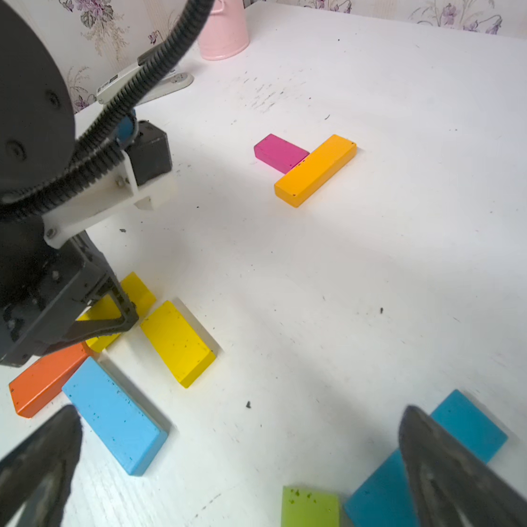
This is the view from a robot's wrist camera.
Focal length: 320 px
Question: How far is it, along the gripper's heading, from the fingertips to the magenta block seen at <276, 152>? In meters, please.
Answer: 0.289

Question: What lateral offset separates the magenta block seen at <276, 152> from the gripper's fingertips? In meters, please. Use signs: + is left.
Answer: -0.045

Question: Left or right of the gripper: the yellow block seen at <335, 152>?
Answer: right

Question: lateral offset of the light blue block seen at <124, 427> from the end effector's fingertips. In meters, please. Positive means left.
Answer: 0.073

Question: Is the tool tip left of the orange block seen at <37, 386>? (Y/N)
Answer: N.

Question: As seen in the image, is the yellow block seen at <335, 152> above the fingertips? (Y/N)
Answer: Y.

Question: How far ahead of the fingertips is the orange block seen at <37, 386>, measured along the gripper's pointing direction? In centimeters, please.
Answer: 10.9

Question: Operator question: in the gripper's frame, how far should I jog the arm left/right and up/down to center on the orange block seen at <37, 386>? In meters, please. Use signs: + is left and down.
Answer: (0.152, 0.115)

